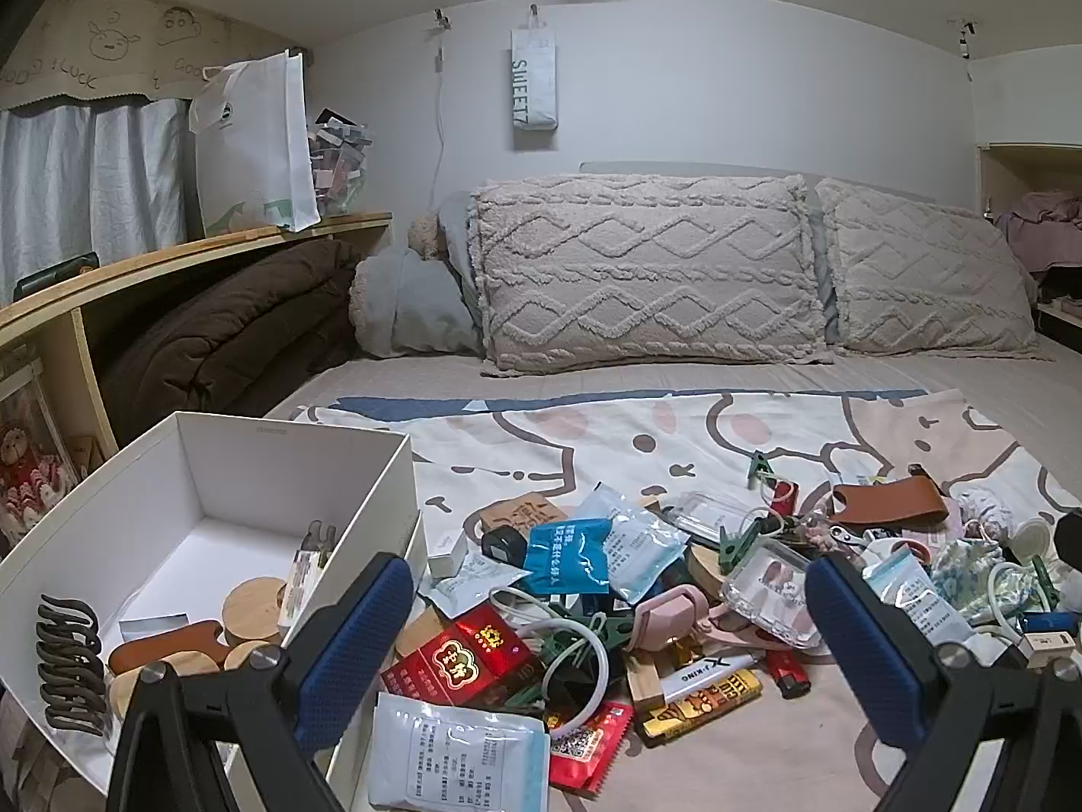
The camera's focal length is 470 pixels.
Estimate how far from the lens the red carton at (x=476, y=665) is. Give it in metres. Just the number.
Answer: 0.231
Planning a pinch grasp: is the blue pouch at (x=565, y=558) narrower than the 0.03 metres finger gap?
Answer: nope
The white box at (x=209, y=503) — depth? Give it in metres. Just the number.
Answer: 0.336
